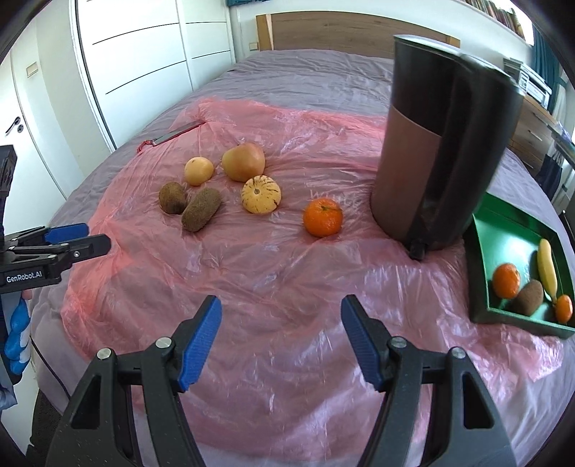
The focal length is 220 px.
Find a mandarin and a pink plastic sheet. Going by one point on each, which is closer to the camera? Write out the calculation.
Mandarin: pixel (322, 217), depth ≈ 24.9 cm
Pink plastic sheet: pixel (273, 287), depth ≈ 21.5 cm
Compare the depths: 21.5 < 24.9
Closer to the camera: pink plastic sheet
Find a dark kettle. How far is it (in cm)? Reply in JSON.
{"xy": [438, 144], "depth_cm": 14.1}
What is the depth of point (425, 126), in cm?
14.3
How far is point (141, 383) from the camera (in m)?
0.06
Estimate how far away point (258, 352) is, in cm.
17.0
